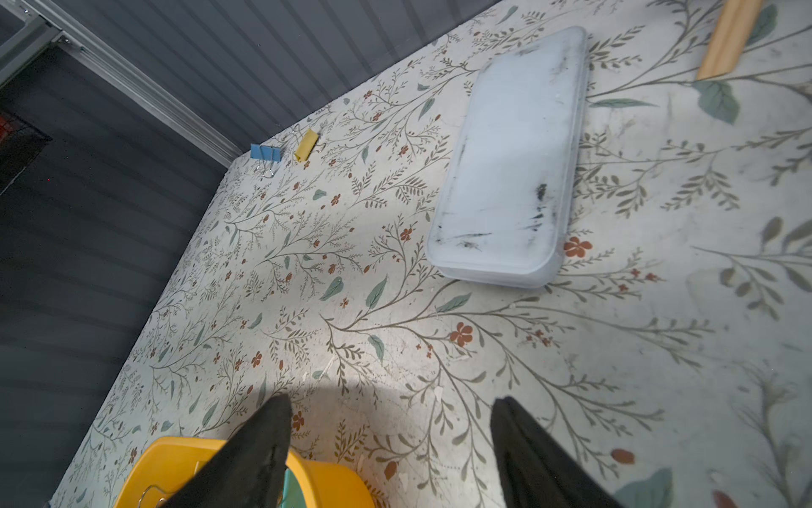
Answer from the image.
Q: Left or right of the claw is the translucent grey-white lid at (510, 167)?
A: The answer is right.
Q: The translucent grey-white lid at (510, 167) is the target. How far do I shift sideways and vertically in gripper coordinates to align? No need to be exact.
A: The gripper should go 8 centimeters right and 5 centimeters up.
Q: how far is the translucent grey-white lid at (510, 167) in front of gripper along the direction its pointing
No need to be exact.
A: Roughly 14 centimeters.
